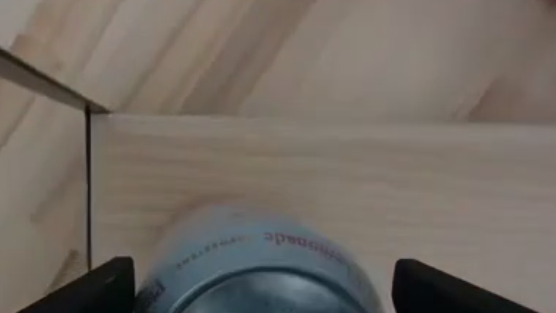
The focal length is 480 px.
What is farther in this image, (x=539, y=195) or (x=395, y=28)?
(x=395, y=28)

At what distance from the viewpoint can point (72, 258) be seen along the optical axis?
9.64 inches

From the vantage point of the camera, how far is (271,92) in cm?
26.5

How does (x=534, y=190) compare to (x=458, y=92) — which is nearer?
(x=534, y=190)

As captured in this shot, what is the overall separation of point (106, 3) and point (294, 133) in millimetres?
123

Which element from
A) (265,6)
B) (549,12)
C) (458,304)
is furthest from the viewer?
(549,12)

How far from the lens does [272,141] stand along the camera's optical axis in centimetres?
22.3

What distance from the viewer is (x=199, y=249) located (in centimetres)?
10.6

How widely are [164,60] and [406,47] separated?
13.4 centimetres

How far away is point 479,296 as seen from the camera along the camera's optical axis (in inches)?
3.43

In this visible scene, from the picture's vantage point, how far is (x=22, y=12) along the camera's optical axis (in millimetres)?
240

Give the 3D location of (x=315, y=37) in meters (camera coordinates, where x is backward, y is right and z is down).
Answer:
(-0.269, 0.019, -0.064)

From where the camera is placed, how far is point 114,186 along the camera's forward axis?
0.682 ft

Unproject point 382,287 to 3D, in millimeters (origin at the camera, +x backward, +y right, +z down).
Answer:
(-235, 51, 65)

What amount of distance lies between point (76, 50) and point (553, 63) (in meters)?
0.27

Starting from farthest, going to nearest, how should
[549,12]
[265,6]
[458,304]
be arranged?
[549,12] > [265,6] > [458,304]

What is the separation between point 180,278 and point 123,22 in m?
0.19

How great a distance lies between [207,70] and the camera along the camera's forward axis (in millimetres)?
258

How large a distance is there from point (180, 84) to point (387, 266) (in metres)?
0.14

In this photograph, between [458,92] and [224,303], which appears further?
[458,92]

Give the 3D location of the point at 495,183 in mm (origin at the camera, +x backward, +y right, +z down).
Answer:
(-244, 106, 14)

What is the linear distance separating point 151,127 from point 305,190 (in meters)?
0.08

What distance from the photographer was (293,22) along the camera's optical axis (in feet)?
0.88
